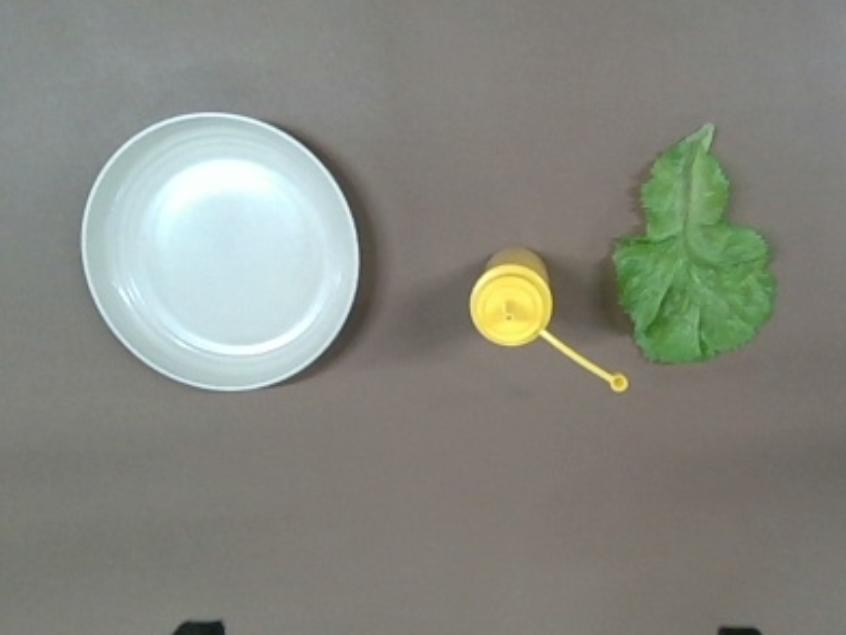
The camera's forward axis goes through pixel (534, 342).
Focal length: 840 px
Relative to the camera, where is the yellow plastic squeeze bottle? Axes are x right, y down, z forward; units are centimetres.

[-1.2, -2.6, 47.1]

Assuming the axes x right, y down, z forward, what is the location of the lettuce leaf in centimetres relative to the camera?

[11.6, -4.9, 60.8]

